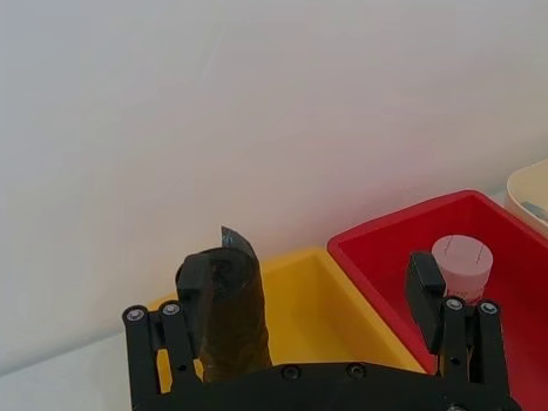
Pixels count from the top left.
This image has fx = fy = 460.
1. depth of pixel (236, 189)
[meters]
0.433 m.
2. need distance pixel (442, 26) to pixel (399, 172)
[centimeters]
The distance is about 15.2 cm.
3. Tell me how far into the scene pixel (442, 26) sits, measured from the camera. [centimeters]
Maybe 43.7 cm.
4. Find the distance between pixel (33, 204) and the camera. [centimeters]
The depth is 36.8 cm.
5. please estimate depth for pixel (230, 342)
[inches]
The depth is 10.4 in.
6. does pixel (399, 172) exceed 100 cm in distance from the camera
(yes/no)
No.
